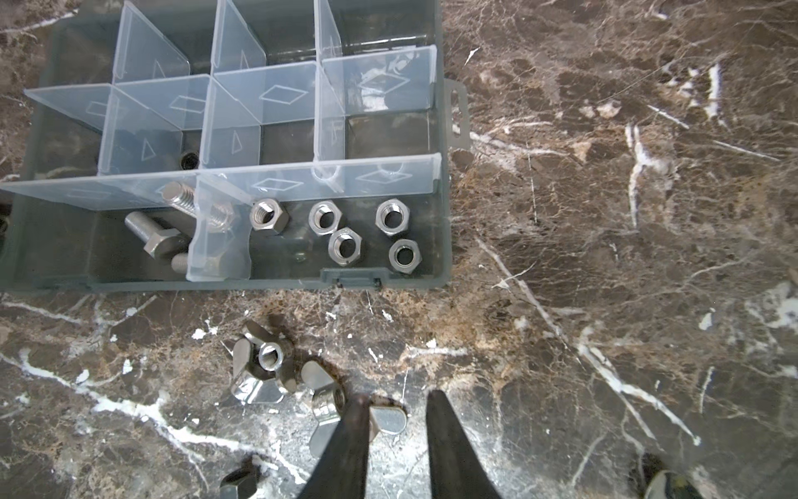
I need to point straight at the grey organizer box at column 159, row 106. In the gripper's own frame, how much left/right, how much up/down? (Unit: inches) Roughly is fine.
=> The sideways and vertical offset from the gripper's axis to the grey organizer box at column 159, row 106 is 7 in left and 3 in up.
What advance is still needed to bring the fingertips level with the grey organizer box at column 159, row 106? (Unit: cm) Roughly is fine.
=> Projected onto the approach axis, the distance from the fingertips to the grey organizer box at column 159, row 106 comes to 17 cm.
